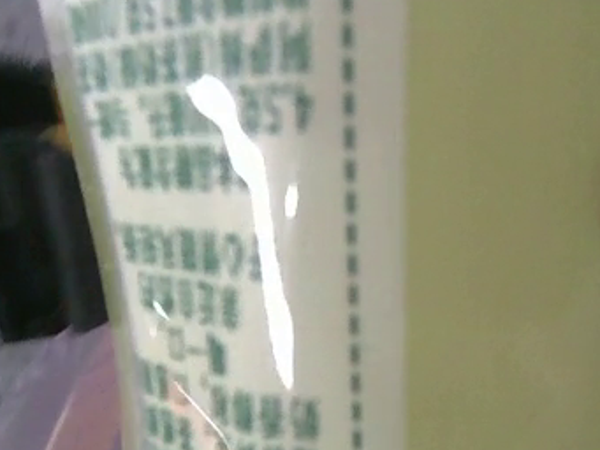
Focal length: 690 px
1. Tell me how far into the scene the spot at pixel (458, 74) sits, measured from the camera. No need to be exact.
~47 mm
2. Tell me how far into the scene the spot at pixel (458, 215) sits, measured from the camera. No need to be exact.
~49 mm
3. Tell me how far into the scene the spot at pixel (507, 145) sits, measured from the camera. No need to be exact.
~48 mm
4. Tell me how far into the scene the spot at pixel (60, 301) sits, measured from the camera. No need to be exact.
~221 mm
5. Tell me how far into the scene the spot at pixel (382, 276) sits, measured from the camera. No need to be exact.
~49 mm
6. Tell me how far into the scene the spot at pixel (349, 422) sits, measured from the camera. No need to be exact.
~50 mm
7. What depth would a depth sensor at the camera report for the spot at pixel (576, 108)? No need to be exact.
~48 mm
